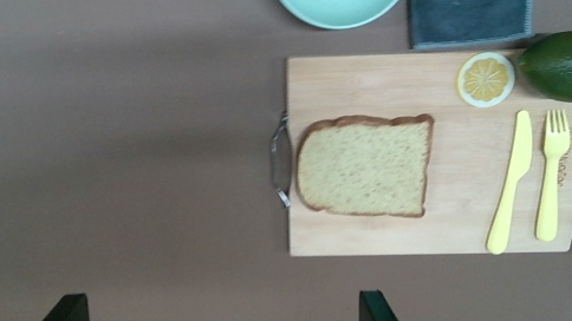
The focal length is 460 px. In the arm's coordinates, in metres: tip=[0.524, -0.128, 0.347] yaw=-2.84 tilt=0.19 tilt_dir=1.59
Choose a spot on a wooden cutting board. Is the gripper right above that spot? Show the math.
Wooden cutting board: at (390, 86)
Where the gripper would land: (258, 92)
Error right in the image: about 0.138 m
Error up in the image: about 0.007 m
Image right, in the arm's axes = (cos(yaw), sin(yaw)) = (cos(-2.84), sin(-2.84)) = (-0.955, -0.297)
Image up, in the arm's axes = (-sin(yaw), cos(yaw)) = (0.297, -0.955)
Move = error right * image right + error up * image up = 0.138 * (-0.955, -0.297) + 0.007 * (0.297, -0.955) = (-0.130, -0.048) m
Target = tip + move = (0.524, -0.128) + (-0.130, -0.048) = (0.394, -0.176) m
Length of the move = sqrt((-0.130)^2 + (-0.048)^2) = 0.139 m
Lined up (within 0.02 m)? 0.139 >= 0.02, so no
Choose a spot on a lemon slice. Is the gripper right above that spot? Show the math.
Lemon slice: at (487, 72)
Where the gripper would land: (258, 92)
Error right in the image: about 0.236 m
Error up in the image: about 0.022 m
Image right, in the arm's axes = (cos(yaw), sin(yaw)) = (cos(-2.84), sin(-2.84)) = (-0.955, -0.297)
Image up, in the arm's axes = (-sin(yaw), cos(yaw)) = (0.297, -0.955)
Move = error right * image right + error up * image up = 0.236 * (-0.955, -0.297) + 0.022 * (0.297, -0.955) = (-0.219, -0.091) m
Target = tip + move = (0.524, -0.128) + (-0.219, -0.091) = (0.305, -0.219) m
Length of the move = sqrt((-0.219)^2 + (-0.091)^2) = 0.237 m
Lined up (within 0.02 m)? 0.237 >= 0.02, so no
